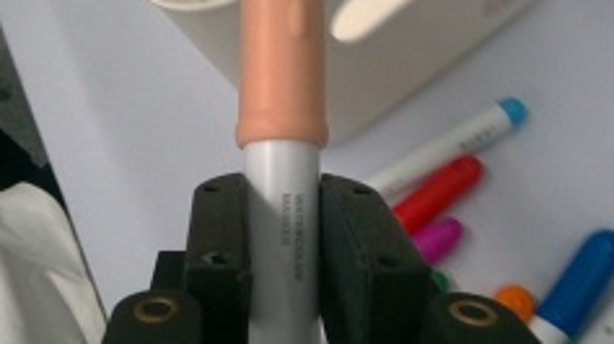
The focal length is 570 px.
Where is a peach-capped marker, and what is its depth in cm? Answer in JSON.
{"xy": [278, 37], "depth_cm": 10.9}
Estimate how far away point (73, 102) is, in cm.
40.3
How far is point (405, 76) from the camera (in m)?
0.268
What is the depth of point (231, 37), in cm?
19.3
